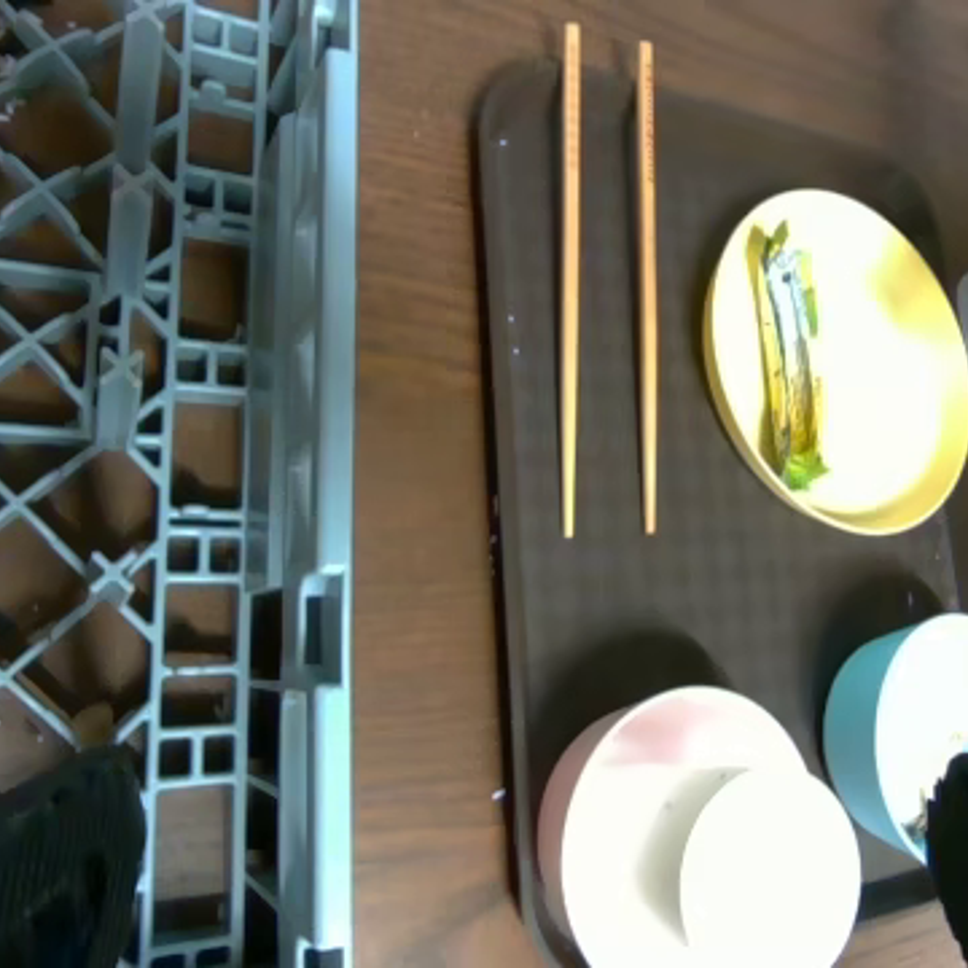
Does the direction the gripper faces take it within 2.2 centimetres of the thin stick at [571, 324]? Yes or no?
No

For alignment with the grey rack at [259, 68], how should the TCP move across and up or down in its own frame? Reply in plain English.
I'd say 10.8 centimetres left and 6.9 centimetres up.

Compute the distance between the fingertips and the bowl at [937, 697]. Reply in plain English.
Estimated at 39.2 centimetres.

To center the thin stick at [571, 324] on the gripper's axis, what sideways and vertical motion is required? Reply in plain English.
You'd move 1.5 centimetres right and 3.6 centimetres down.

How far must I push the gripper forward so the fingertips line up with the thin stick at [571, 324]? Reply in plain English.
Around 31.4 centimetres forward.

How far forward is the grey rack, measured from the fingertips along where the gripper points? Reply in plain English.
The grey rack is 30.0 centimetres ahead.

